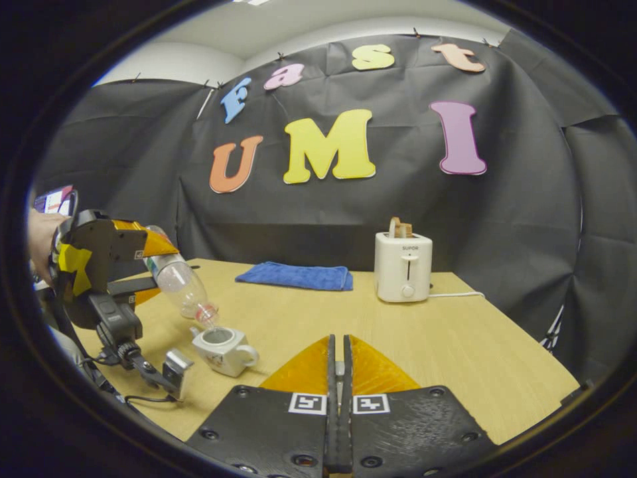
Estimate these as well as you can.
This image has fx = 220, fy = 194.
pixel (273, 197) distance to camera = 88.0 centimeters.
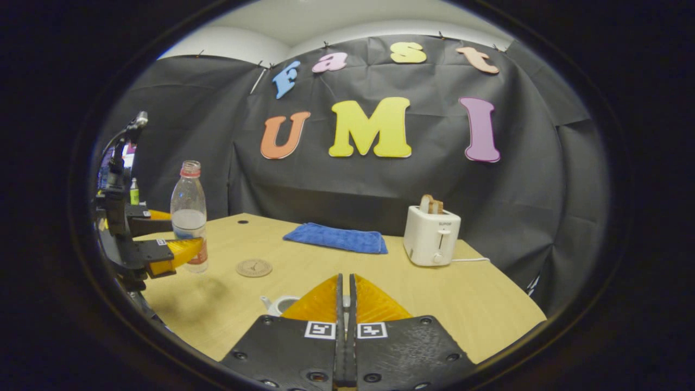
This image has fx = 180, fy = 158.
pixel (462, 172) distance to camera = 55.0 centimeters.
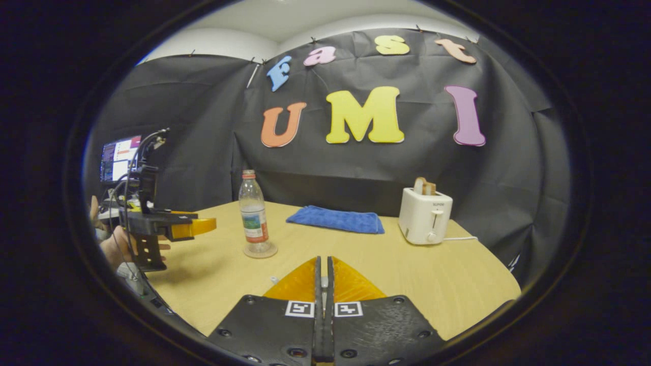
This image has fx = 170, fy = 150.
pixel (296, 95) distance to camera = 85.2 centimeters.
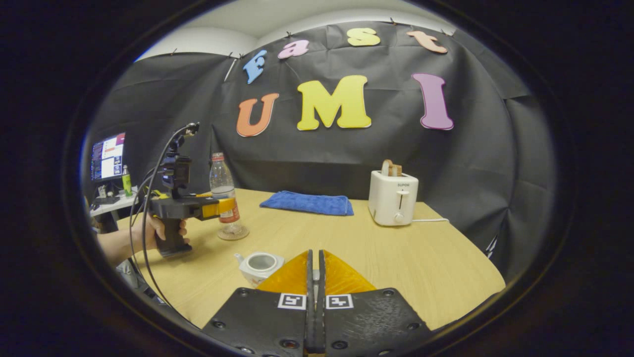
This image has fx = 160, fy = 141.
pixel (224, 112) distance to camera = 99.0 centimeters.
